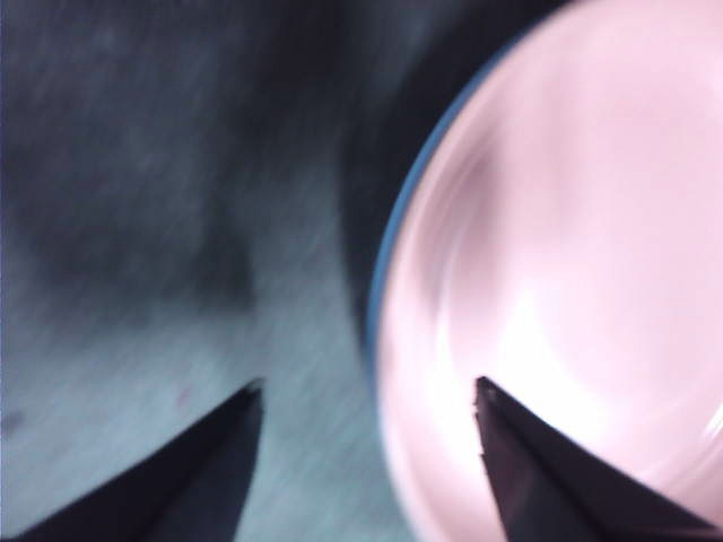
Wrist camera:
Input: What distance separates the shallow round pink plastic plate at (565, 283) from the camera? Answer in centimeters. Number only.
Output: 17.1
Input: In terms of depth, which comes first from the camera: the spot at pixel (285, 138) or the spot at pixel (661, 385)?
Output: spot at pixel (285, 138)
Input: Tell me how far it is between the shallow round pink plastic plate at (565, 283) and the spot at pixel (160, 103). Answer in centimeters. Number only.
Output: 13.3
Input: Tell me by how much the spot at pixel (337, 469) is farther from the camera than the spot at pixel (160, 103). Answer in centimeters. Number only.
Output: 3.5
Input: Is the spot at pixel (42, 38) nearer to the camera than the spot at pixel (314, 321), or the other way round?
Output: spot at pixel (42, 38)
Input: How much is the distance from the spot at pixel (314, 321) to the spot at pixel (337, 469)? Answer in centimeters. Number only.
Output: 5.1
